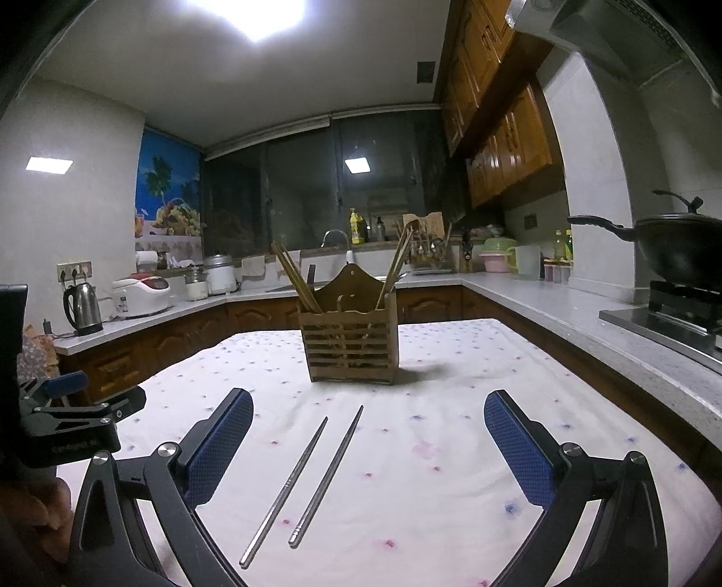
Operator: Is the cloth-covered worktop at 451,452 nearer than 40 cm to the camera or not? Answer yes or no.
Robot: Yes.
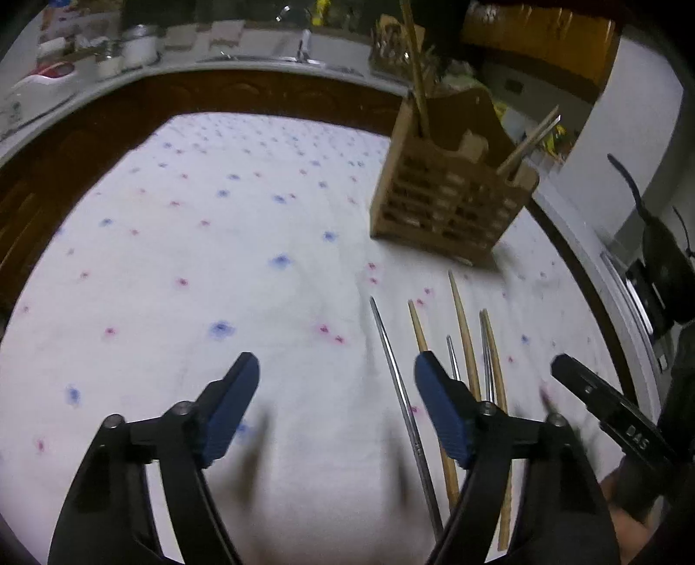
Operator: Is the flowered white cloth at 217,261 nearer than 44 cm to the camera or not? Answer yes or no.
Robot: Yes.
